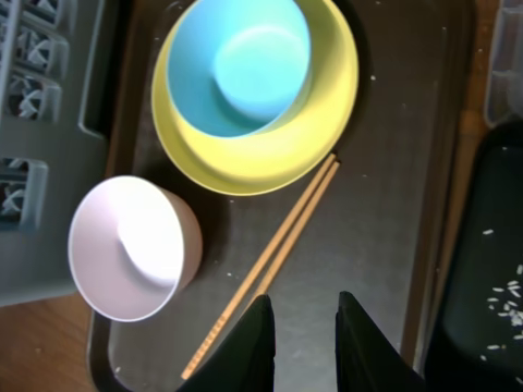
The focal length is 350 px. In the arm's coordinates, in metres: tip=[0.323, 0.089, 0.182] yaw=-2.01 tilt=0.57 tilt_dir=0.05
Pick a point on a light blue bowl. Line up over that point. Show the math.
Light blue bowl: pixel (239, 58)
Going straight down, the gripper lands at: (370, 256)
Offset right in the picture ≈ -0.111 m
Offset up in the picture ≈ 0.170 m
Picture right, in the arm's axes = (cos(yaw), sin(yaw)) = (cos(-2.01), sin(-2.01)) = (-0.425, -0.905)
Picture up, in the arm's axes = (-sin(yaw), cos(yaw)) = (0.905, -0.425)
Move = offset right · picture right + offset up · picture up = -0.111 · (-0.425, -0.905) + 0.170 · (0.905, -0.425) = (0.201, 0.028) m
Target = tip + move = (0.323, 0.089) + (0.201, 0.028) = (0.524, 0.117) m
Distance to move = √(0.201² + 0.028²) = 0.203 m
Lined up before the move (within 0.02 m)? 0.203 ≥ 0.02, so no
